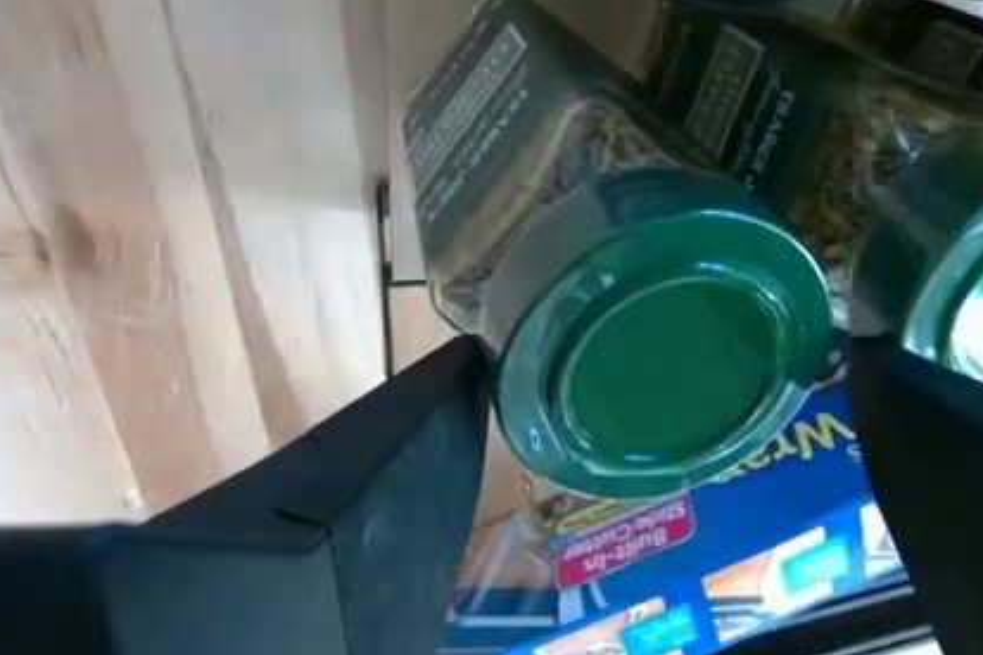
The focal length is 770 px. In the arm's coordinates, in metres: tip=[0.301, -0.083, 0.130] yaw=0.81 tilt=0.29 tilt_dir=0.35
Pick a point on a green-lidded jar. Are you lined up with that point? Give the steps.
Green-lidded jar: pixel (663, 350)
Going straight down, the gripper lands at: (675, 368)
Gap right in the image ~ -0.005 m
Gap up in the image ~ 0.010 m
Image right, in the arm's axes = (cos(yaw), sin(yaw)) = (cos(0.81), sin(0.81)) = (0.689, 0.724)
Image up, in the arm's axes = (-sin(yaw), cos(yaw)) = (-0.724, 0.689)
Move = gap right * image right + gap up * image up = -0.005 * (0.689, 0.724) + 0.010 * (-0.724, 0.689) = (-0.011, 0.003) m
New position = tip + move = (0.301, -0.083) + (-0.011, 0.003) = (0.290, -0.080) m
Distance to move = sqrt((-0.011)**2 + 0.003**2) = 0.011 m
Lined up (within 0.02 m)? 0.011 < 0.02, so yes
